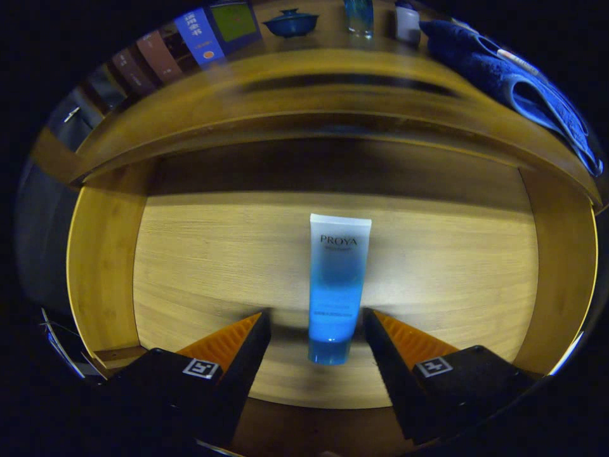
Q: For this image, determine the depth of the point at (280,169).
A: 7.3 in.
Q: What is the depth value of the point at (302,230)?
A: 6.7 in.
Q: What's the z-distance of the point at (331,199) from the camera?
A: 6.7 in.
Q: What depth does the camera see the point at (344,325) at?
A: 4.9 in.
